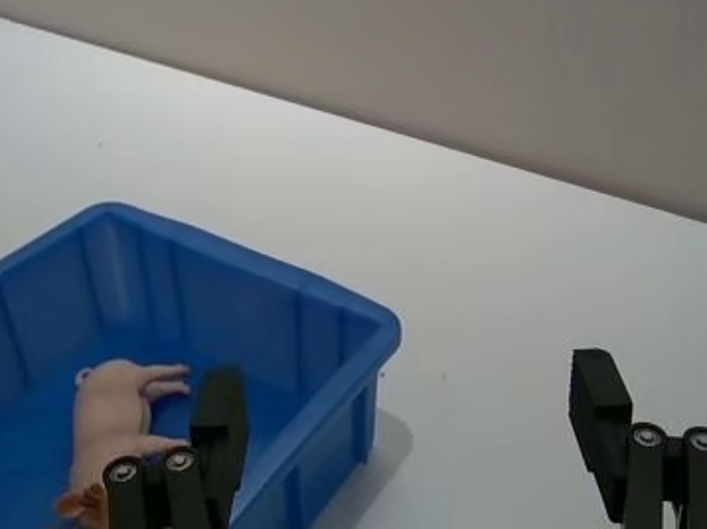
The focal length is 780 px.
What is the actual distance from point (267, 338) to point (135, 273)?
0.084 metres

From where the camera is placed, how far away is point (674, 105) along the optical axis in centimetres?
49.0

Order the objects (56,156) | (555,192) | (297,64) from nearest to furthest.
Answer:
(555,192), (56,156), (297,64)

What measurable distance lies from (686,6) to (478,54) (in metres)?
0.147

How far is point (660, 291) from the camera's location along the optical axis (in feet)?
1.500

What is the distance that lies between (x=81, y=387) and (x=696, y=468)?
282 mm

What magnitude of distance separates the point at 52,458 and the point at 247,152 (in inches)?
11.37

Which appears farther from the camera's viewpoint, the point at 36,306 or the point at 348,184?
the point at 348,184

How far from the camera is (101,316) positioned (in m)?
0.416

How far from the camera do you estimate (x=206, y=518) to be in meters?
0.143

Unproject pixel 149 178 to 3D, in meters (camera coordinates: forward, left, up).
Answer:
(0.558, 0.145, 0.062)

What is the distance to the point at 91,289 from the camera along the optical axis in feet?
1.326

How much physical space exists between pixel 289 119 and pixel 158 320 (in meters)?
0.261

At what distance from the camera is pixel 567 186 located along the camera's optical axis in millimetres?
547

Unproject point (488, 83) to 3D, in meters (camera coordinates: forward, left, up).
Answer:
(0.555, -0.099, 0.132)

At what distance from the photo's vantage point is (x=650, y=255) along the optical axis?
1.592 ft

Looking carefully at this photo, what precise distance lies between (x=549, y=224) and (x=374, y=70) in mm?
193

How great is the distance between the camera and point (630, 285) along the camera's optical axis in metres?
0.463

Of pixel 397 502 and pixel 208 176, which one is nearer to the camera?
pixel 397 502

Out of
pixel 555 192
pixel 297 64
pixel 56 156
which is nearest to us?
pixel 555 192

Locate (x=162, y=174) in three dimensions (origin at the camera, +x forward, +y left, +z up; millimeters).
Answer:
(563, 137, 66)

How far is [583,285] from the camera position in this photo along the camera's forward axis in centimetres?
46.3

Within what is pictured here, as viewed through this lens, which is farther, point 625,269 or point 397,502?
point 625,269
